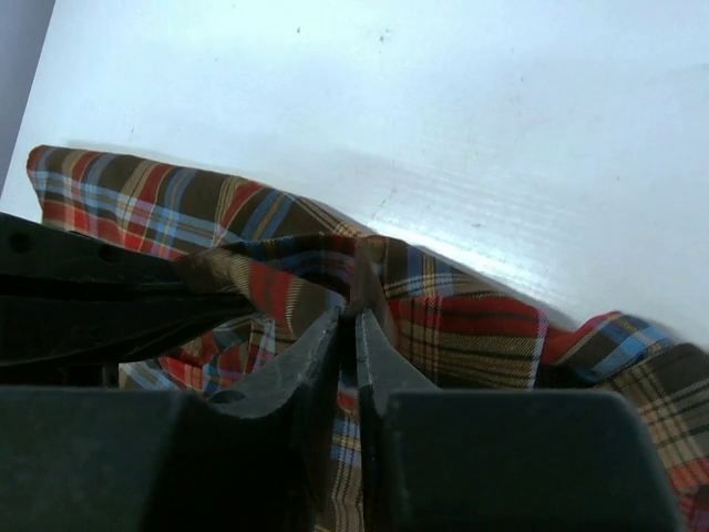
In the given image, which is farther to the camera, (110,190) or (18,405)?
(110,190)

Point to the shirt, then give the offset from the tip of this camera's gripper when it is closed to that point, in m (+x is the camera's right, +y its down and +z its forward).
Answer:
[465, 333], offset (0.054, 0.014, 0.056)

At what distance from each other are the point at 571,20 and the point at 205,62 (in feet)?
1.01

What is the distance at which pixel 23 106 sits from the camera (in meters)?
0.64

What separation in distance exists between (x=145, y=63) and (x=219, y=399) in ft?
1.59

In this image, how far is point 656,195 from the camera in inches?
7.73

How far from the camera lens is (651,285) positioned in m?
0.19

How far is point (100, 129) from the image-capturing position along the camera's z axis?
1.591 ft

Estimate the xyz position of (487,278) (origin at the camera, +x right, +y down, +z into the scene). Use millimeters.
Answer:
(66, 9, 234)

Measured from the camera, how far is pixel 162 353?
0.723ft

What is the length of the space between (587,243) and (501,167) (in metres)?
0.06

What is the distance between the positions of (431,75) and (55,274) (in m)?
0.22

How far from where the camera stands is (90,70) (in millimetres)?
515

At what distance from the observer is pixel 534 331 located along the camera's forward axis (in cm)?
18.6

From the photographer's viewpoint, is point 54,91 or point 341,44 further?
point 54,91

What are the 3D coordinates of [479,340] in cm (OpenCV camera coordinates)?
(5.3, 3.6, 20.1)

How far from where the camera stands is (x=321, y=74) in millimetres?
314

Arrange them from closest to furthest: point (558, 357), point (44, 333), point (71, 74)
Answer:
point (44, 333), point (558, 357), point (71, 74)
